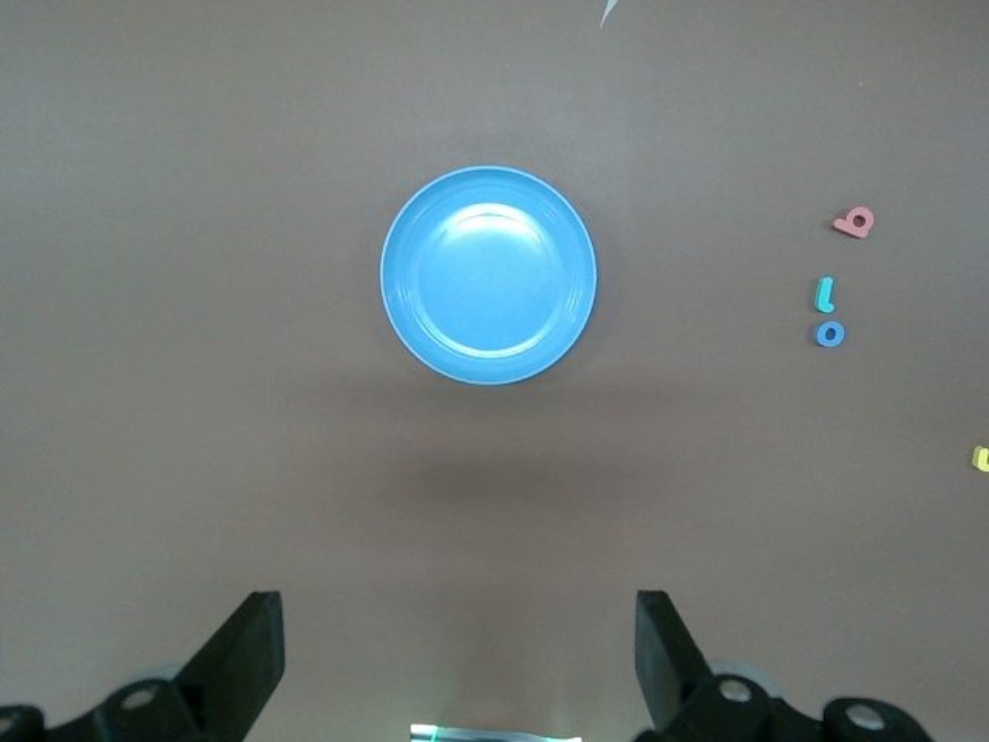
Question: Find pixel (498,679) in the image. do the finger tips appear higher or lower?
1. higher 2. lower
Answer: 1

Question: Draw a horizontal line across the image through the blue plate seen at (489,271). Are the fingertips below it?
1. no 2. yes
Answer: 2

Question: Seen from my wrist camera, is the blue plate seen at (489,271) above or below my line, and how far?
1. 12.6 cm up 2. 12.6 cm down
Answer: 1

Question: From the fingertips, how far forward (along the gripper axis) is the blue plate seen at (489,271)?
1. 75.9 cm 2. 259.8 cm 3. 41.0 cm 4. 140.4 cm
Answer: 3

